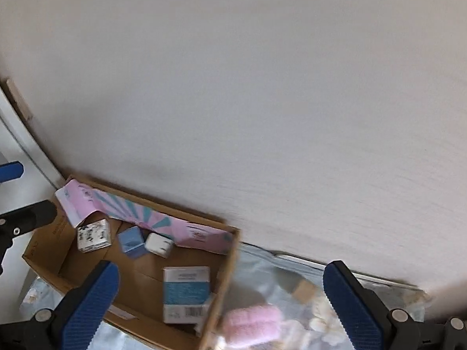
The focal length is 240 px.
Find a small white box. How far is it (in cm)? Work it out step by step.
Location: (159, 244)
Edge pixels: (145, 239), (171, 250)
Apparent size = sqrt((171 - 145)^2 + (250 - 239)^2) = 28 px
True size: about 4.5 cm
Distance from the camera = focal length * true size / apparent size = 240 * 4.5 / 28 = 38.6 cm
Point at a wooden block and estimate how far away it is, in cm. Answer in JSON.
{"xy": [304, 290], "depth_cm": 31.1}
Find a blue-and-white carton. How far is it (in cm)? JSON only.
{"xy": [186, 294], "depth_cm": 32.0}
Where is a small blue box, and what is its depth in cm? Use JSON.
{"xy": [132, 241], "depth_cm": 36.9}
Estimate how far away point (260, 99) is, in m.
0.159
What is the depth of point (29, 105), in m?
0.275
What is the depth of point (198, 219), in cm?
31.2
